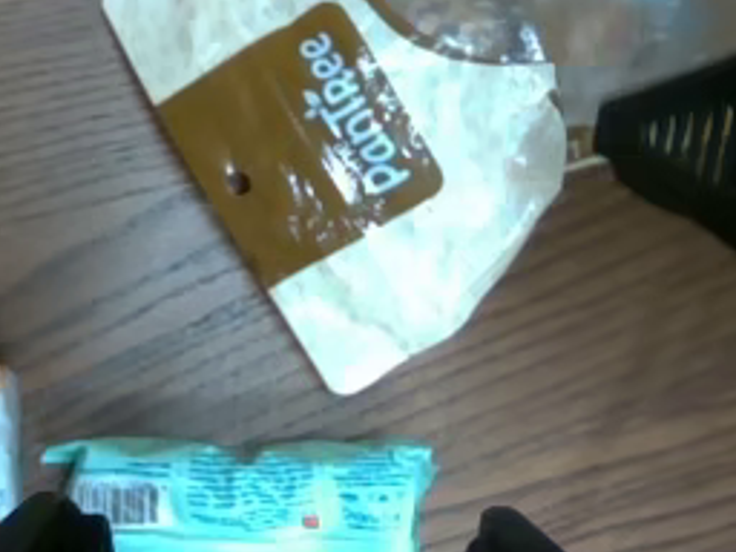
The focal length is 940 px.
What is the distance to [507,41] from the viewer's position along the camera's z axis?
30.8 cm

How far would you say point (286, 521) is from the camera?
0.947 ft

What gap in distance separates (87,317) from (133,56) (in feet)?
0.286

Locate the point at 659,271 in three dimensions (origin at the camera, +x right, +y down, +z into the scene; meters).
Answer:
(0.107, -0.002, 0.357)

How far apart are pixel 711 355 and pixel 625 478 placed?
57 millimetres

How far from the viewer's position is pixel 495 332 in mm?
337

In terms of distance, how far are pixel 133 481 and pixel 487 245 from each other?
0.434 feet

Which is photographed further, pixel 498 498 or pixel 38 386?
pixel 498 498

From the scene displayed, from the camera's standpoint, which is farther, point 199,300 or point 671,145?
point 199,300

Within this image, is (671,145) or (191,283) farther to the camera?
(191,283)

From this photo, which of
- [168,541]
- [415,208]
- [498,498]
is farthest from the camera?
[498,498]

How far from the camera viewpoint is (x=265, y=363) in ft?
1.030

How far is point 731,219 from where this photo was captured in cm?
23.2

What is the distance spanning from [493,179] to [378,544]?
120 mm

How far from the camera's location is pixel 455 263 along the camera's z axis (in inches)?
11.93

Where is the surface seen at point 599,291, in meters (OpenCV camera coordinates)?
(0.083, 0.005, 0.349)

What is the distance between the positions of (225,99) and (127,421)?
109mm

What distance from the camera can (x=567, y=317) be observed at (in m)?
0.345

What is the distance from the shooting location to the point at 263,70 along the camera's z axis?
0.296 meters

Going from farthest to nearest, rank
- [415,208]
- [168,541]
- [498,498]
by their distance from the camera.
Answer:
1. [498,498]
2. [415,208]
3. [168,541]

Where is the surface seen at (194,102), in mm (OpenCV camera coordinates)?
(-57, -56, 297)

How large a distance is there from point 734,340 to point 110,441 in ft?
0.757

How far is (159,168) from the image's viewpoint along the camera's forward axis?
0.307 meters
